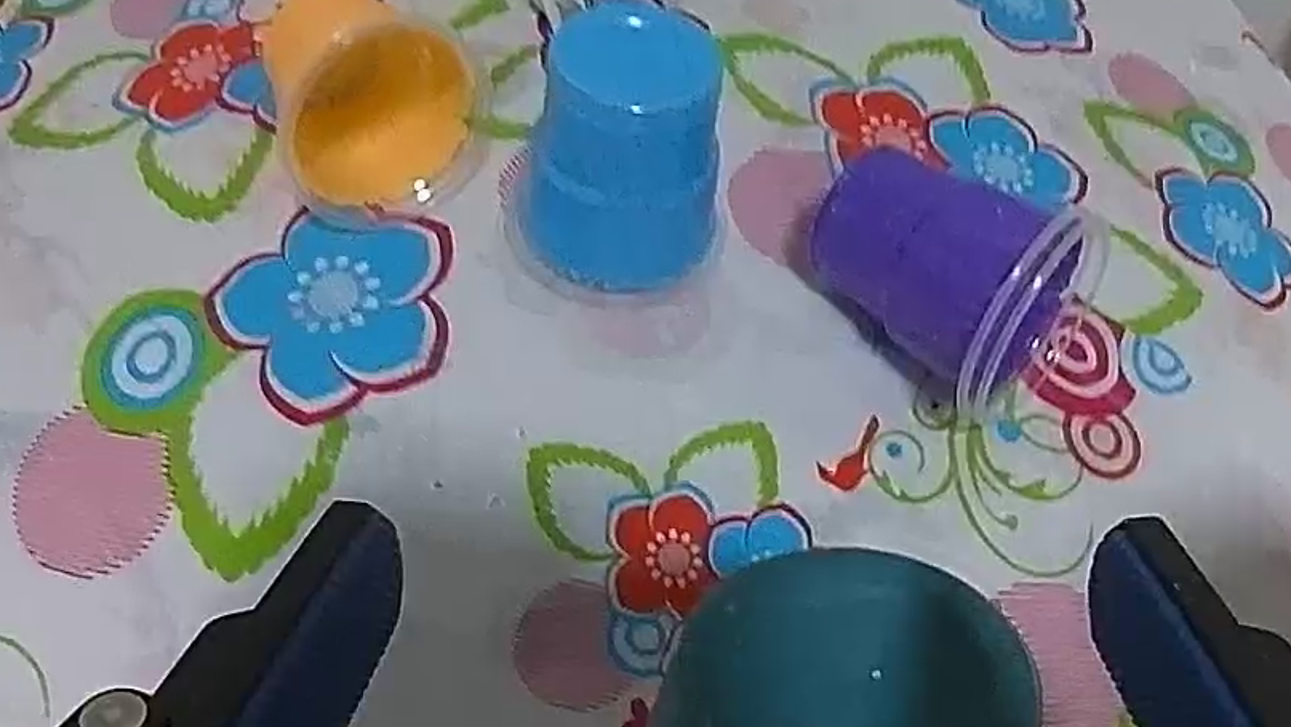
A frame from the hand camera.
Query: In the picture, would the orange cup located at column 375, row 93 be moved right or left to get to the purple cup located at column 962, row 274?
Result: right
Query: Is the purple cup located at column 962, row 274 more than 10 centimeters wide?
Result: no
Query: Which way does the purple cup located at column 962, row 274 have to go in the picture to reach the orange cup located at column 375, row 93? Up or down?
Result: up
